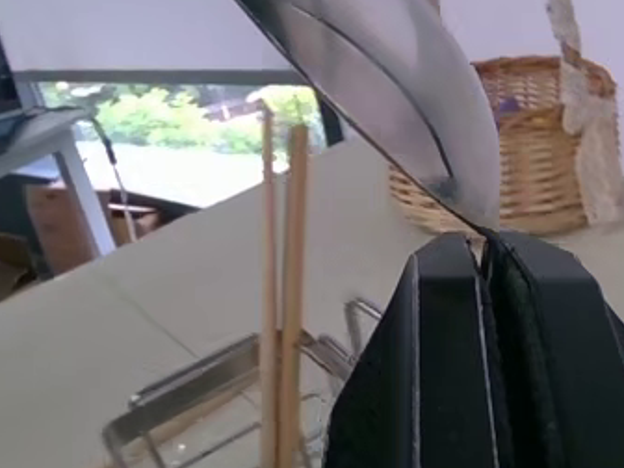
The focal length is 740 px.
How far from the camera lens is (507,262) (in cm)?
8.5

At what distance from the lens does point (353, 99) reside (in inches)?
3.96

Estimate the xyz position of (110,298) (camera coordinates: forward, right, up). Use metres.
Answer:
(0.674, -0.179, -0.057)

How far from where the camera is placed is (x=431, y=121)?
0.101 m

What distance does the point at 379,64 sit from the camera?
10.2 cm

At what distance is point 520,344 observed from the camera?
0.234 feet

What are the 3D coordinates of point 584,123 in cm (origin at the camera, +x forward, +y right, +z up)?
(54.1, 20.8, 8.4)

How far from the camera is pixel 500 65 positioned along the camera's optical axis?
0.692m

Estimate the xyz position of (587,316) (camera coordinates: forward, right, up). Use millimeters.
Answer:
(71, 28, -8)

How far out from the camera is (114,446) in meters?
0.269

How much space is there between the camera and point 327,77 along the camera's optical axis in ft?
0.330

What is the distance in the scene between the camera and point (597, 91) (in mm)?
546

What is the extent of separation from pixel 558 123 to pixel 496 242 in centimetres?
48.0
